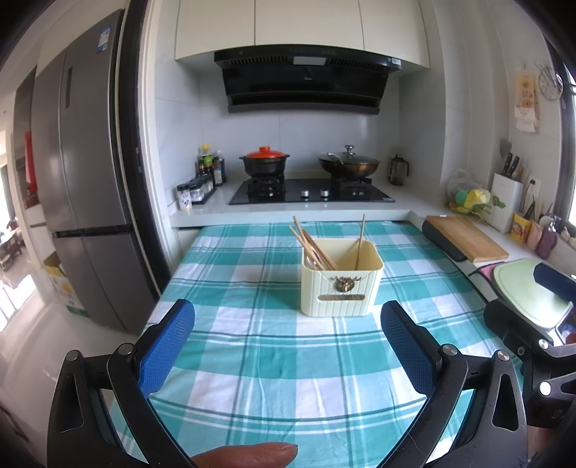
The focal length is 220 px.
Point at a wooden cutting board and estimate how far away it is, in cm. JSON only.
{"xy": [467, 238], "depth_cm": 57.5}
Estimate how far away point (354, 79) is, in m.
0.929
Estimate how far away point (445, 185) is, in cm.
88.1
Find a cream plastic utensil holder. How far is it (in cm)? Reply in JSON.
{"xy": [346, 291], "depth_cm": 41.2}
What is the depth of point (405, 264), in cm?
60.8
